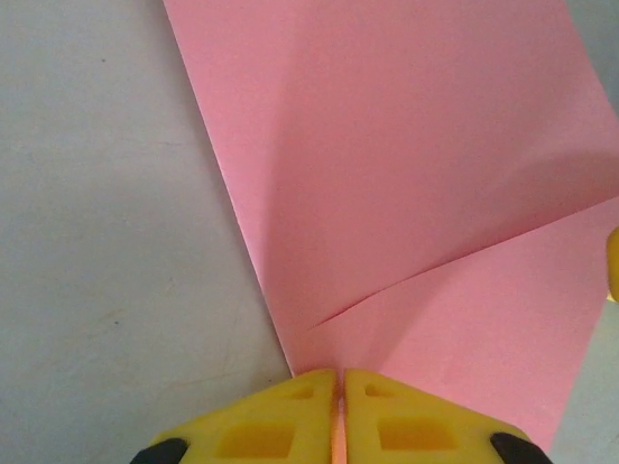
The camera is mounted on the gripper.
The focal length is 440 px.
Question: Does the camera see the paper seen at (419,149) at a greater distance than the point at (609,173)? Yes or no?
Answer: No.

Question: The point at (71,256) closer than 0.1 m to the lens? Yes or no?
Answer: Yes.

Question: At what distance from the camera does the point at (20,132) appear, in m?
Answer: About 0.076 m.

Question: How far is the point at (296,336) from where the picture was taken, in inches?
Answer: The point at (296,336) sits about 3.6 in away.

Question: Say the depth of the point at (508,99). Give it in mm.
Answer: It's about 114 mm away.

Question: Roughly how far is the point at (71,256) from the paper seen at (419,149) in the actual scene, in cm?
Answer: Just about 7.6 cm.

